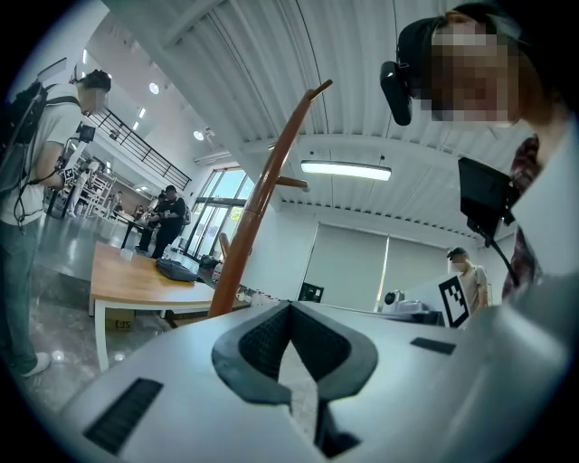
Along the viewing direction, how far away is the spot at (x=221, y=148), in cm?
Roughly 557.2 centimeters
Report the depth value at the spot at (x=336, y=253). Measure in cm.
Roughly 318.8 centimeters
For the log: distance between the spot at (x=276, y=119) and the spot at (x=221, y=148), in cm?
Roughly 566.7 centimeters
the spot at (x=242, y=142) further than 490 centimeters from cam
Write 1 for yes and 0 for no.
0
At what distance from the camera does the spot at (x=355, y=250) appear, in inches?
Roughly 121.9 inches
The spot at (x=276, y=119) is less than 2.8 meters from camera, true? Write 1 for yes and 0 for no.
1
